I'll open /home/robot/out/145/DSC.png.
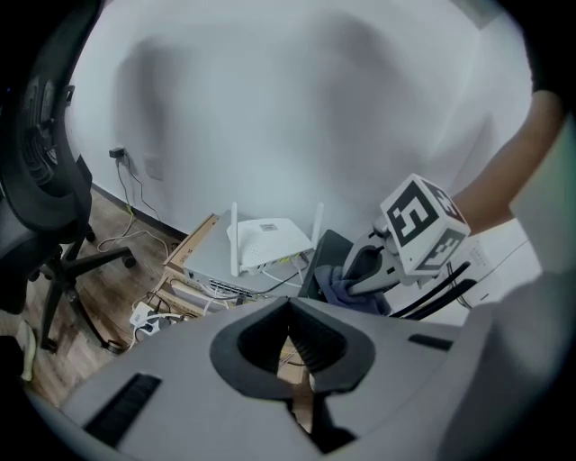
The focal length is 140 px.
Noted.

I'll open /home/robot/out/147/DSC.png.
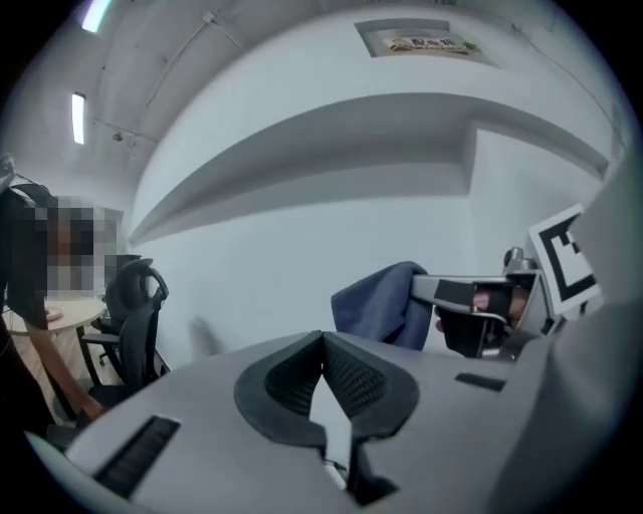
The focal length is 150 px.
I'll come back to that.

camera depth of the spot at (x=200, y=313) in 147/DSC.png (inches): 24
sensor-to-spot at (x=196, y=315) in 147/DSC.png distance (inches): 25
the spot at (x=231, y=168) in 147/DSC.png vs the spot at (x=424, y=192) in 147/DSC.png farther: spot at (x=231, y=168) in 147/DSC.png
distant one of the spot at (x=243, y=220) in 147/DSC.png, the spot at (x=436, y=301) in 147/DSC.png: spot at (x=243, y=220) in 147/DSC.png
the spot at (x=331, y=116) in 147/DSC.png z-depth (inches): 10
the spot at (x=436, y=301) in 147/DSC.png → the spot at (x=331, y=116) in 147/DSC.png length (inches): 15
